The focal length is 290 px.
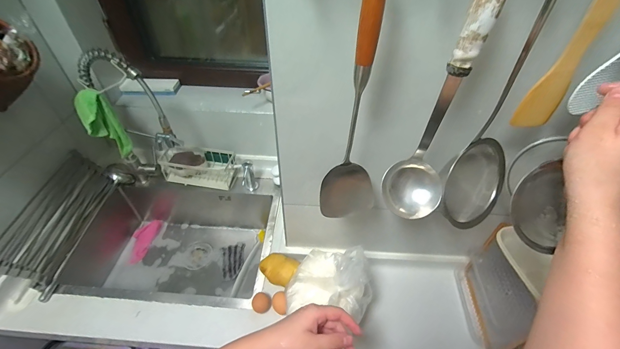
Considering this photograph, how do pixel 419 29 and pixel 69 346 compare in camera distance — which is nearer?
pixel 419 29

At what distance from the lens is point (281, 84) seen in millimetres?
446

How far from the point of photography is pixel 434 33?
1.268 ft

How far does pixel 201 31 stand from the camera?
1.388m

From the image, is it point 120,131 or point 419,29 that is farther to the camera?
point 120,131

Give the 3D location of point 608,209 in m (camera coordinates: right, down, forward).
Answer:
(0.282, 0.033, 0.273)

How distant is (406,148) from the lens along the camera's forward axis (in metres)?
0.493

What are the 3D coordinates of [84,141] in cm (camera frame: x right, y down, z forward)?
(-70.4, -10.4, 90.4)

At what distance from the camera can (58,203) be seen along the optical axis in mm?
771

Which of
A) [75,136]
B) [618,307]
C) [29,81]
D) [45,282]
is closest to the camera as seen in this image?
[618,307]

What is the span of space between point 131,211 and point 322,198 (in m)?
0.840

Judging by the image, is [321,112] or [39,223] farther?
[39,223]

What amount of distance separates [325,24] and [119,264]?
980 millimetres

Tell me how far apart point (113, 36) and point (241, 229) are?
0.731 metres

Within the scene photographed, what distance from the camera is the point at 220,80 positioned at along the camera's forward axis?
37.91 inches

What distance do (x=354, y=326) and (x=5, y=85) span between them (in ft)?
2.499

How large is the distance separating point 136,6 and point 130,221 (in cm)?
69.0

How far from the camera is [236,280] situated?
0.935 meters

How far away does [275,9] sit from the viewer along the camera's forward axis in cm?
36.7

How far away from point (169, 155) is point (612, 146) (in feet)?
3.361

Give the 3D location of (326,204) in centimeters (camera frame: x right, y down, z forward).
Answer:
(2.9, 5.1, 49.4)

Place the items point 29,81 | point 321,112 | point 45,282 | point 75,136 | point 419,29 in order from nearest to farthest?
point 419,29, point 321,112, point 29,81, point 45,282, point 75,136

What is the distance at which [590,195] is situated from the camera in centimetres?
27.9
